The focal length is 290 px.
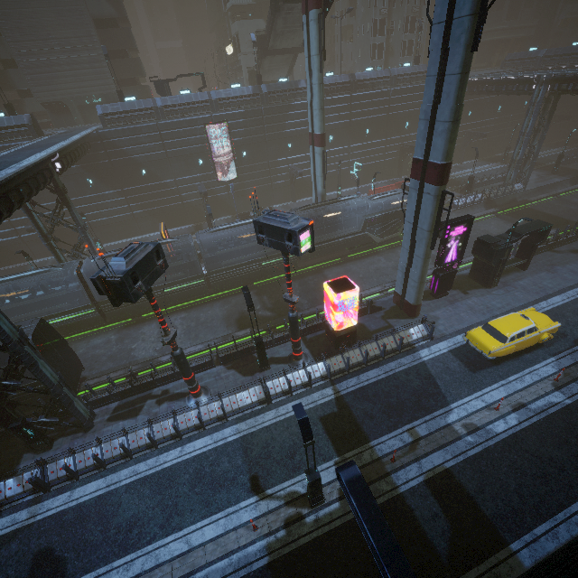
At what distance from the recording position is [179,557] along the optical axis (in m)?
11.1

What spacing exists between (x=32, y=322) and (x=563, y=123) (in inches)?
3225

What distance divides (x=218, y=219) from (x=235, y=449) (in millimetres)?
31228

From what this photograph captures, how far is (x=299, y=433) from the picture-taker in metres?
14.4

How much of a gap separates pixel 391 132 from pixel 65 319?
45.1 meters

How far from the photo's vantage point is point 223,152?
1399 inches

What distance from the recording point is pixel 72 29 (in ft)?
109

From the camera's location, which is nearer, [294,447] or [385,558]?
[385,558]

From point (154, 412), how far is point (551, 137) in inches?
2989

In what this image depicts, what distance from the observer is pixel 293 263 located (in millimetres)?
26438

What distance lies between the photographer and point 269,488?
12.6m

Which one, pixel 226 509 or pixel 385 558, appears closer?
pixel 385 558

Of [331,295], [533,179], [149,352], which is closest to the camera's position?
[149,352]

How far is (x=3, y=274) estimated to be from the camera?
32.2m

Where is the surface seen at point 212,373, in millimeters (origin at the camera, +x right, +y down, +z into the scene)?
(-4757, 5264, 18016)

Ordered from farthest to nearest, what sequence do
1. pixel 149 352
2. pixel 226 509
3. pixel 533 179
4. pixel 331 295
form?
pixel 533 179 → pixel 331 295 → pixel 149 352 → pixel 226 509

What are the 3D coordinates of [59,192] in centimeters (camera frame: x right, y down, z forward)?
(-1648, -690, 2072)

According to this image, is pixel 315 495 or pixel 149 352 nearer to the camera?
pixel 315 495

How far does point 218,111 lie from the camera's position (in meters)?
33.3

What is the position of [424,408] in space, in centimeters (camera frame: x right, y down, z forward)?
(693, 614, 1483)

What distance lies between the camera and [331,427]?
14.5 metres

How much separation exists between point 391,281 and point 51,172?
26.0m

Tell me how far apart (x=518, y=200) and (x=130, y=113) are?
4654 centimetres
